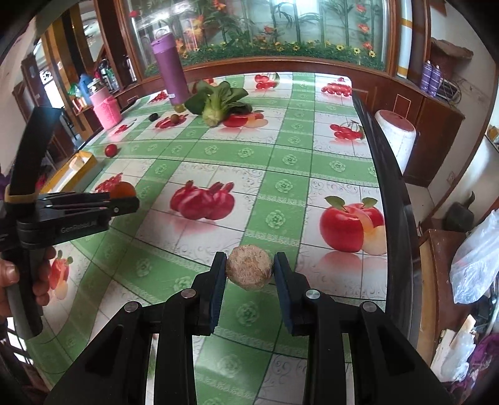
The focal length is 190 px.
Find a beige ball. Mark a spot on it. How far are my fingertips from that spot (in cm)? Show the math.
Where the fingertips would meet: pixel (249, 260), depth ~ 12.9 cm
Beige ball: pixel (248, 267), depth ~ 11.1 cm
Ahead = object depth - fingertip depth = 11.1 - 12.9 = -1.8 cm
Right of the fingertips ~ -0.1 cm
Down from the fingertips ~ -0.1 cm
Straight-line distance = sqrt(ahead**2 + right**2 + down**2) = sqrt((-1.8)**2 + (-0.1)**2 + (-0.1)**2) = 1.8 cm
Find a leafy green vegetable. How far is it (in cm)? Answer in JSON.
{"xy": [214, 103], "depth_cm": 32.6}
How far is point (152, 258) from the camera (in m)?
0.19
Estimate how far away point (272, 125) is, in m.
0.32
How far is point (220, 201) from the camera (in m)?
0.23
